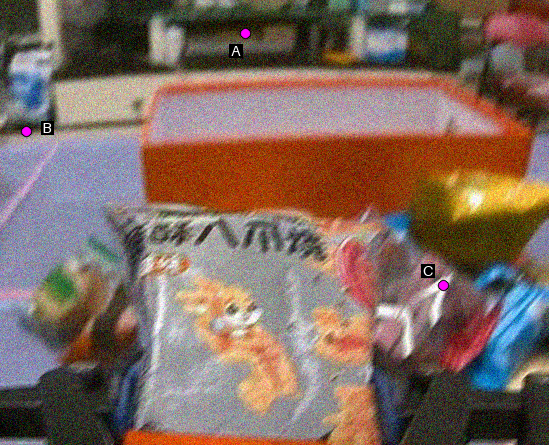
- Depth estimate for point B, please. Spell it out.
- one hundred sixty-one centimetres
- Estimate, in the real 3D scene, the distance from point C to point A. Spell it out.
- one hundred sixty centimetres
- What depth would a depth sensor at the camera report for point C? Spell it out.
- twenty-six centimetres
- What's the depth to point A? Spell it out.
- one hundred seventy centimetres
